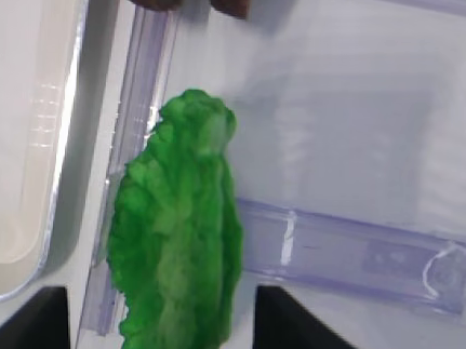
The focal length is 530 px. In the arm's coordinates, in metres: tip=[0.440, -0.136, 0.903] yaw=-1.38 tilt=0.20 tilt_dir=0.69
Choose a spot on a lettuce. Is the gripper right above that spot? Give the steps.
Lettuce: at (180, 295)
Where the gripper would land: (170, 278)
Gap right in the picture: about 0.003 m
Gap up in the picture: about -0.004 m
Picture right, in the arm's axes = (cos(yaw), sin(yaw)) = (cos(-1.38), sin(-1.38)) = (0.190, -0.982)
Picture up, in the arm's axes = (-sin(yaw), cos(yaw)) = (0.982, 0.190)
Move = gap right * picture right + gap up * picture up = 0.003 * (0.190, -0.982) + (-0.004) * (0.982, 0.190) = (-0.003, -0.004) m
New position = tip + move = (0.440, -0.136) + (-0.003, -0.004) = (0.437, -0.140) m
Distance to move = sqrt((-0.003)^2 + (-0.004)^2) = 0.005 m
Lined up (within 0.02 m)? 0.005 < 0.02, so yes
